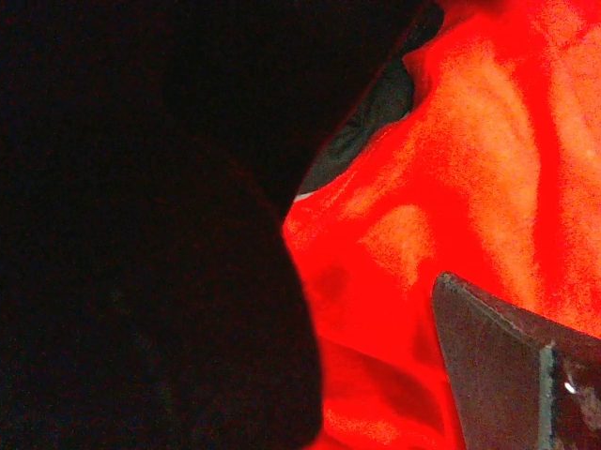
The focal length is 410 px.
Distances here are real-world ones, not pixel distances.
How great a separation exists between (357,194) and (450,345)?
81mm

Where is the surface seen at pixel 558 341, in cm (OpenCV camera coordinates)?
(5.1, 2.3, 7.8)

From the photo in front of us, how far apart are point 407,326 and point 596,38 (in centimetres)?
17.9

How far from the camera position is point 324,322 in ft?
0.55

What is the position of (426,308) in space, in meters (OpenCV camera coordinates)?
(0.052, 0.035, 0.164)

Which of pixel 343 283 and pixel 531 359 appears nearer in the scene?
pixel 531 359

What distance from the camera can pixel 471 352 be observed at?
0.11 meters

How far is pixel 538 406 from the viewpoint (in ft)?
0.25

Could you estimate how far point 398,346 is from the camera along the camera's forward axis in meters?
0.16

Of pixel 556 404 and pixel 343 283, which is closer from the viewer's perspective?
pixel 556 404

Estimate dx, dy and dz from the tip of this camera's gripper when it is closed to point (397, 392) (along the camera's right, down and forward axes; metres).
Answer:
(0.033, 0.044, 0.003)

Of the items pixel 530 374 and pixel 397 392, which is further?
pixel 397 392

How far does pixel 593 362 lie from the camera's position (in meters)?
0.06

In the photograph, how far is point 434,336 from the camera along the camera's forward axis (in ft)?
0.52

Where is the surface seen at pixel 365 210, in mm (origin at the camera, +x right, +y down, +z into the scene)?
(29, -6, 181)

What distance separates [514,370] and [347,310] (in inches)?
3.45

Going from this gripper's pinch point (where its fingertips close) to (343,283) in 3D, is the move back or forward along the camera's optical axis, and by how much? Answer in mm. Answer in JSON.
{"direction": "forward", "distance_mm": 23}

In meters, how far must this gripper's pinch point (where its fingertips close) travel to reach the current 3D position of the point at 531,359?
0.08

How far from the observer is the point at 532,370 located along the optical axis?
0.253 ft

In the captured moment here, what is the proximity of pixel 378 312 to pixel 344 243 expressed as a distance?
0.03 meters

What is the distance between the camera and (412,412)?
0.487 feet

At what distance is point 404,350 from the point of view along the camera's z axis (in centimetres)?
16.0

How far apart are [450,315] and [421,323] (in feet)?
0.13
